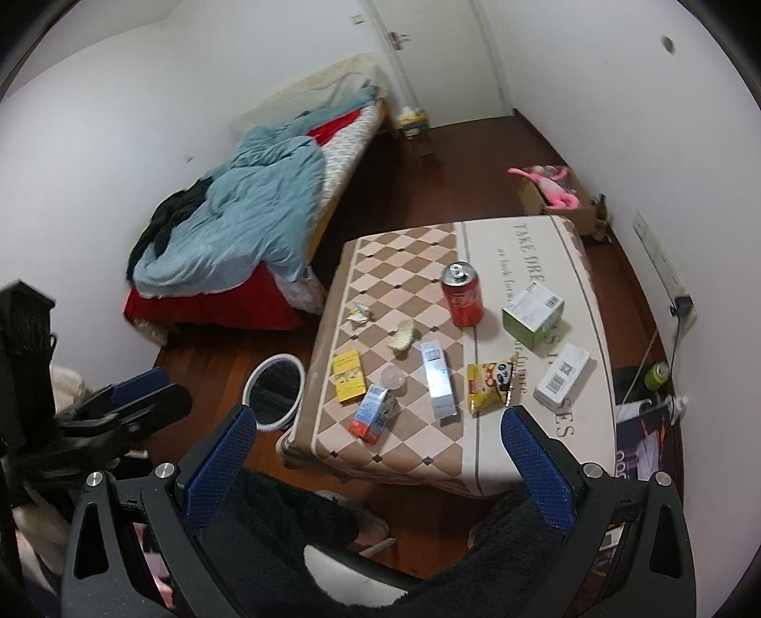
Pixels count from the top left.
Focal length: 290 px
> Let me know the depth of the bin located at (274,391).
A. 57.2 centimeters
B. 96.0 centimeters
B.
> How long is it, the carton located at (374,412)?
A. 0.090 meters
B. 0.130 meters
A.
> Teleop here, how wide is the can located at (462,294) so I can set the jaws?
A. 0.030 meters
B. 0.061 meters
B.
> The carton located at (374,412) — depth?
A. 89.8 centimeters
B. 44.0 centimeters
B.
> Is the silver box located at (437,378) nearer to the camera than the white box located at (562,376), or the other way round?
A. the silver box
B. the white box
B.
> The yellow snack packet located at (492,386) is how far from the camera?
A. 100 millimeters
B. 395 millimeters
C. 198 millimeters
B.
